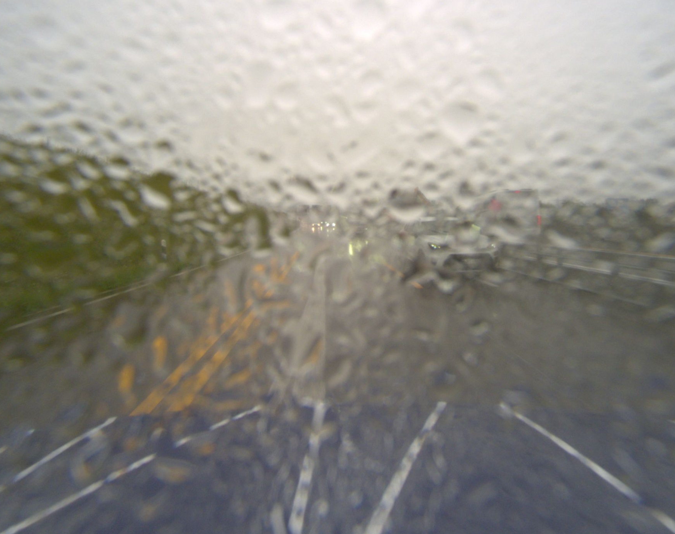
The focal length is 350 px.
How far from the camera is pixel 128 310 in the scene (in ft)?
23.0

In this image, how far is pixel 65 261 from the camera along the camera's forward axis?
1135cm

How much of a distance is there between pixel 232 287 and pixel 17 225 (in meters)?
8.80

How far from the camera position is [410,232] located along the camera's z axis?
10335mm

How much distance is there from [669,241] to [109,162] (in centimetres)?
3469

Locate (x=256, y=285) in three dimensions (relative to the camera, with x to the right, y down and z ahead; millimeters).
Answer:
(-2164, 459, 9390)

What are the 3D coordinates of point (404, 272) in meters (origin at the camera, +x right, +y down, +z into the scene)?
(2.00, 0.12, 10.74)

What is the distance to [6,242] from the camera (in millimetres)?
10389

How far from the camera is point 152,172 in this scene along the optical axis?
34420mm

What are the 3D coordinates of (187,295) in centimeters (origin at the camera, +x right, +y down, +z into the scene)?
(-354, 65, 824)

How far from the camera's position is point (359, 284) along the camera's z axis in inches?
358

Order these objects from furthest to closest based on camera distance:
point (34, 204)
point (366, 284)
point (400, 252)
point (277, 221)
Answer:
point (277, 221) > point (34, 204) > point (400, 252) > point (366, 284)

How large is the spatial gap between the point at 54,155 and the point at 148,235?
8.51 metres

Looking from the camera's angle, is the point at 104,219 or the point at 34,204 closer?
the point at 34,204

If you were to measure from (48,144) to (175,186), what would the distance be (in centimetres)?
1685

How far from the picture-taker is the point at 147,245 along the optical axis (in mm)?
17222

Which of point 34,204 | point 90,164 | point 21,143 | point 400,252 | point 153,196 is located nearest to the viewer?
point 400,252

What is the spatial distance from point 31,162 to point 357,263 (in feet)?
58.4

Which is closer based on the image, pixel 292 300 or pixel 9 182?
pixel 292 300

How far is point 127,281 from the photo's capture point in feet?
32.3

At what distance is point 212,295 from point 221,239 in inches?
818

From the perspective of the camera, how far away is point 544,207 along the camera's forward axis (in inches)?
667

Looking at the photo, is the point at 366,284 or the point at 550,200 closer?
the point at 366,284
